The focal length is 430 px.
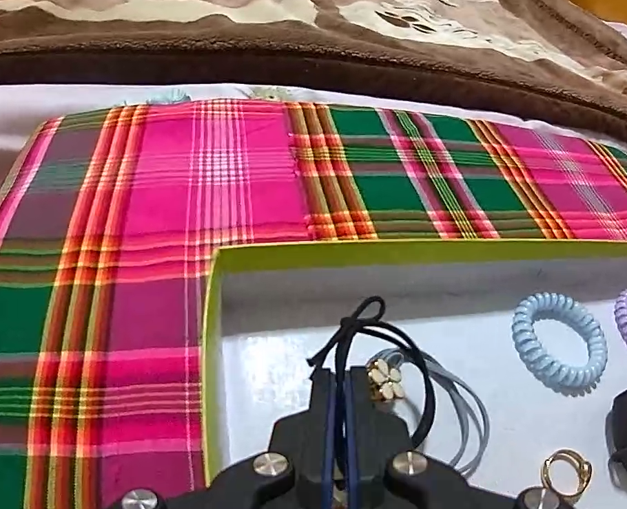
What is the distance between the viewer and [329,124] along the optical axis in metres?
0.280

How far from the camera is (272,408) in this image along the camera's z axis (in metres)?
0.145

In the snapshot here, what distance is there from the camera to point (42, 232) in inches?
7.25

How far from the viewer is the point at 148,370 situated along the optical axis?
0.487 feet

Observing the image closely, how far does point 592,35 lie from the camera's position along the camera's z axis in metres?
0.952

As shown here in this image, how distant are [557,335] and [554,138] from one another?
23.6 centimetres

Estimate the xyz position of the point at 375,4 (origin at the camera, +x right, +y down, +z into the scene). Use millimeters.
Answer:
(129, -551, 807)

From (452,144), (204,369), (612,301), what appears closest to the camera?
(204,369)

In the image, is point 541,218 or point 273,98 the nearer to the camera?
point 541,218

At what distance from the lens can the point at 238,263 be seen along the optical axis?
15.6cm

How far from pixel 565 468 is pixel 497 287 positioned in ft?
0.300

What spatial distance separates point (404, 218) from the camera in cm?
22.8

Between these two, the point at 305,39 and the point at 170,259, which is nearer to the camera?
the point at 170,259

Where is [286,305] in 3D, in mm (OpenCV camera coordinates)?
(-11, 21, 170)

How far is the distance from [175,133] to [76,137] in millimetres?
69

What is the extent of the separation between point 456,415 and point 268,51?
38.3cm

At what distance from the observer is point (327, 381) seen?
0.368 ft

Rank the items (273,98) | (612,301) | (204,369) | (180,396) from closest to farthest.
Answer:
(204,369)
(180,396)
(612,301)
(273,98)

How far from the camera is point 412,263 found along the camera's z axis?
17.3 cm

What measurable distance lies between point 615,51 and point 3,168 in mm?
1358

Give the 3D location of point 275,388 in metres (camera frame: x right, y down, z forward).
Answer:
(-0.014, 0.049, 0.150)

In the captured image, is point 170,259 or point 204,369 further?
point 170,259
